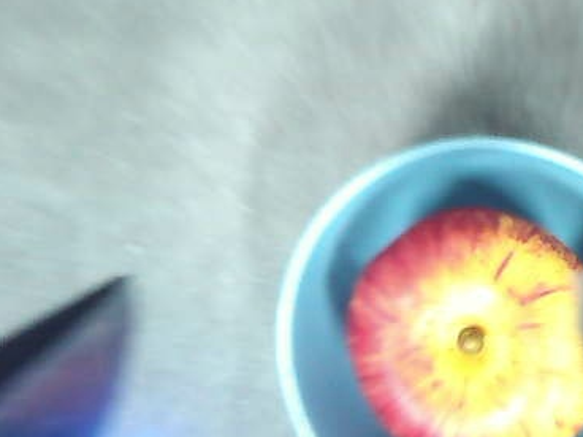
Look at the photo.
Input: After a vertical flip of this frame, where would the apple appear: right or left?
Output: Right.
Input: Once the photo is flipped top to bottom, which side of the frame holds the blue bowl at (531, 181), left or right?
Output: Right.
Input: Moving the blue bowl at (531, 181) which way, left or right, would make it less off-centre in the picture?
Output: Left.
